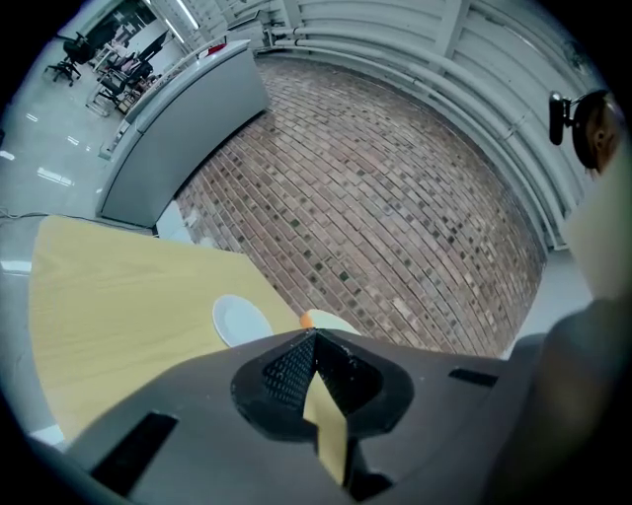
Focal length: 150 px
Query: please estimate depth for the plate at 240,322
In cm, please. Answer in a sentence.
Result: The plate at 240,322 appears at a camera distance of 29.0 cm.
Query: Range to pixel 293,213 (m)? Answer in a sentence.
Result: Relative to the camera, pixel 293,213 sits at a depth of 0.822 m.
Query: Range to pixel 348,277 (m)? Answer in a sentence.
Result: The camera sees pixel 348,277 at a depth of 0.743 m.
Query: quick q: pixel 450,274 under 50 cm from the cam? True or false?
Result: False.
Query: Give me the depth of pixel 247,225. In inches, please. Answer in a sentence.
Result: Relative to the camera, pixel 247,225 sits at a depth of 33.8 in.
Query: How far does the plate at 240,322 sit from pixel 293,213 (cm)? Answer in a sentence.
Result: The segment joining pixel 293,213 and the plate at 240,322 has a length of 65.3 cm.
